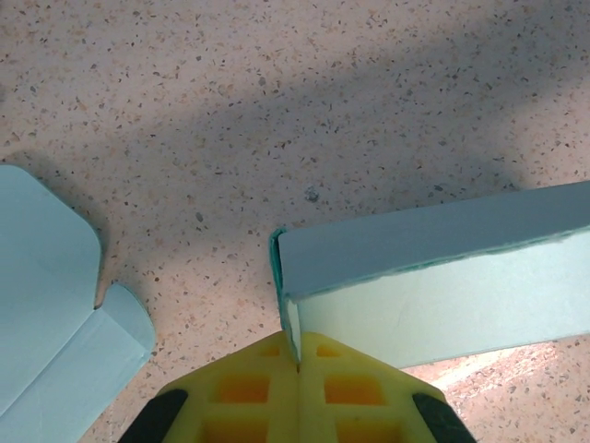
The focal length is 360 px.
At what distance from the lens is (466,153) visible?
20.7 cm

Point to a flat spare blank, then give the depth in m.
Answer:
(45,315), 0.191 m

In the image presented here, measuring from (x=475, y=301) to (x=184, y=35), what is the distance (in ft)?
0.665

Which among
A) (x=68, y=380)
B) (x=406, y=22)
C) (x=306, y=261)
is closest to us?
(x=306, y=261)

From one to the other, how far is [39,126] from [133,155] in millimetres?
56

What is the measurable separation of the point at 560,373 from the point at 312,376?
0.669ft

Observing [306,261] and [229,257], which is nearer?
[306,261]

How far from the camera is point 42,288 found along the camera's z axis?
19.2cm

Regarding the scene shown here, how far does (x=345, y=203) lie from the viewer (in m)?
0.203

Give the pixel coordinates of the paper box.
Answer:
(443, 268)

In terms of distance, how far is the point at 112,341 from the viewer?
0.625ft

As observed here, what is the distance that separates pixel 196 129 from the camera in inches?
8.00

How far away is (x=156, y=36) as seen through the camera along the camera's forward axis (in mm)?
206

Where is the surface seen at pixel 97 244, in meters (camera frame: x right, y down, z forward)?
(-0.104, 0.012, 0.187)

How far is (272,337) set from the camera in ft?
0.284

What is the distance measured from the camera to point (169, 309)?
0.643ft

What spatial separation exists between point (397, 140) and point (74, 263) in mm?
190

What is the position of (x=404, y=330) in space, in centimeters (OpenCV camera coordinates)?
(3.5, 3.5, 11.4)

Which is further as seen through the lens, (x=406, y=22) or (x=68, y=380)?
(x=406, y=22)
